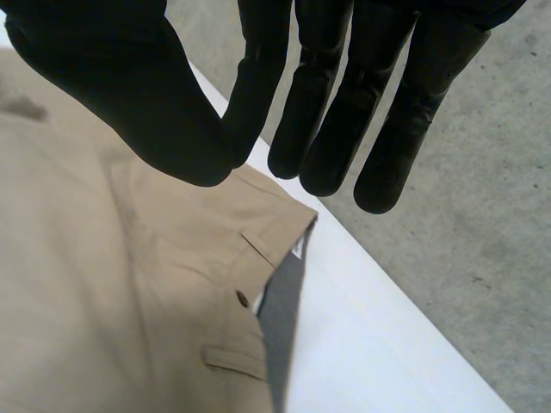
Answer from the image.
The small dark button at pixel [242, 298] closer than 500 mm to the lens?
Yep.
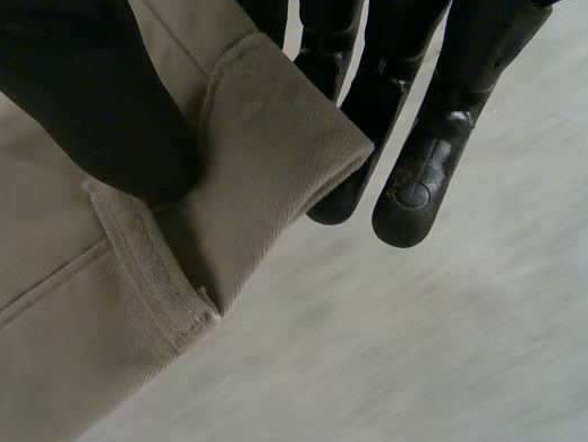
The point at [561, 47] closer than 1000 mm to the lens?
Yep.
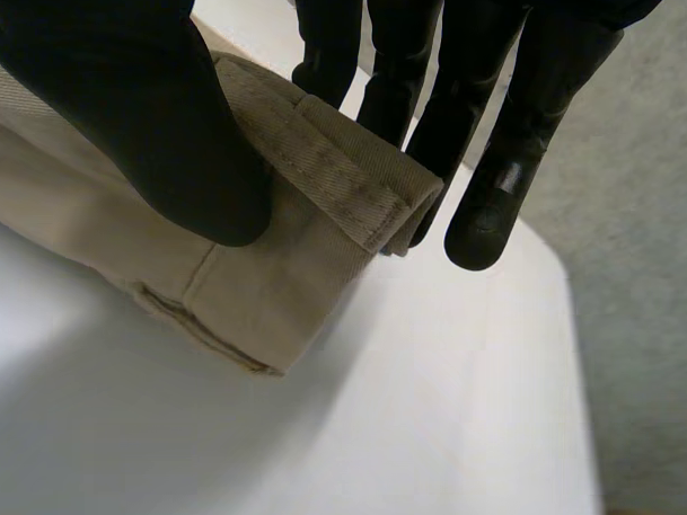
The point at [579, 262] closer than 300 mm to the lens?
Nope.
